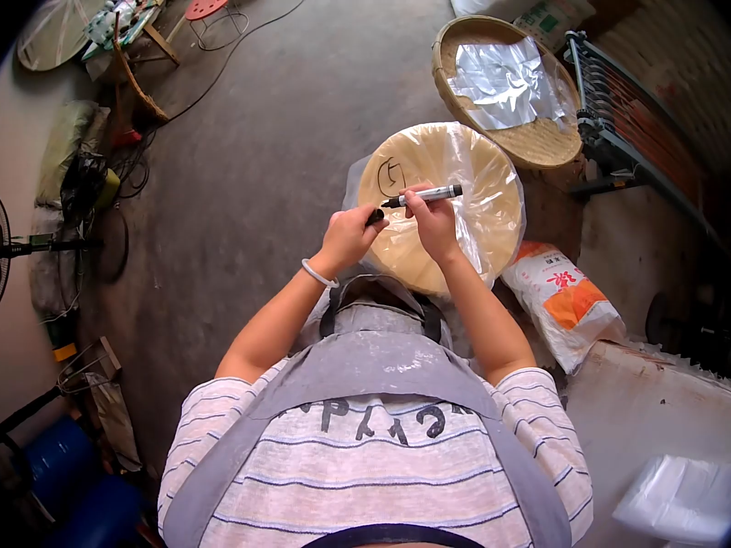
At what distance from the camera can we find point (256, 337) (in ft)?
1.174

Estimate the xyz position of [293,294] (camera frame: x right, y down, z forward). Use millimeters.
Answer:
(-103, 29, 390)

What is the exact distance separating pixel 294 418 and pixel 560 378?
4.116ft

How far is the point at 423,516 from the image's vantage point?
126 millimetres

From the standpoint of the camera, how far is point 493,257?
1.830 ft

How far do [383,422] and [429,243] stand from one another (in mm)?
259

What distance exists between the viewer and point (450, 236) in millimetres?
376

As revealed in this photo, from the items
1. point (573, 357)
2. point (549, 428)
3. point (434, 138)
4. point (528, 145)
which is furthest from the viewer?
point (528, 145)

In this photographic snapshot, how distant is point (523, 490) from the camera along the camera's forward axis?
5.39 inches

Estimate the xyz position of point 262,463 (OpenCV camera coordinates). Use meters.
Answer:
(-0.077, 0.138, 0.161)

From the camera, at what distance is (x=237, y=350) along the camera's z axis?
34.9 centimetres

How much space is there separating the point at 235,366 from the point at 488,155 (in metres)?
0.613

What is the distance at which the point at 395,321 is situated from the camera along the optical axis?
0.459m

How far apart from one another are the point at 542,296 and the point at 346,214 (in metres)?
0.961

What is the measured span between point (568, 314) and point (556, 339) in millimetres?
113

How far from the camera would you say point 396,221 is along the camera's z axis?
0.557 m

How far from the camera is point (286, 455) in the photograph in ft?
0.568

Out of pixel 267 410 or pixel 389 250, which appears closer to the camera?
pixel 267 410

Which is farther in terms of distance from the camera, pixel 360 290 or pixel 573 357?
pixel 573 357

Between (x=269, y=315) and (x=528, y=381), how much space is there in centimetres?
35.0

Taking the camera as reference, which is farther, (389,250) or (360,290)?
(360,290)

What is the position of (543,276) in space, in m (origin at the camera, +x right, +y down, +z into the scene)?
(0.762, 0.009, 1.037)

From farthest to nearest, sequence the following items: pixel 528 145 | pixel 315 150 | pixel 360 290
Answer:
pixel 315 150 → pixel 528 145 → pixel 360 290
